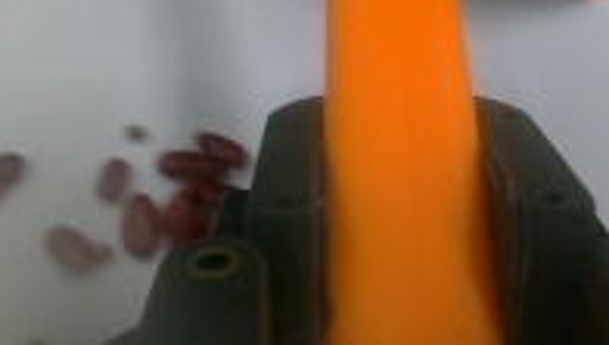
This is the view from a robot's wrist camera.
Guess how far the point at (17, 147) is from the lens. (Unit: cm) 18
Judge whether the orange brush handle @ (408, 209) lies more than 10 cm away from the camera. no
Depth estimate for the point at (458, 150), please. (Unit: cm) 8
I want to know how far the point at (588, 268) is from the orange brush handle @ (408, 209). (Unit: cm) 2
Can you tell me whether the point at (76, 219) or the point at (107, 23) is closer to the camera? point at (76, 219)
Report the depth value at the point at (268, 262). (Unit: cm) 8
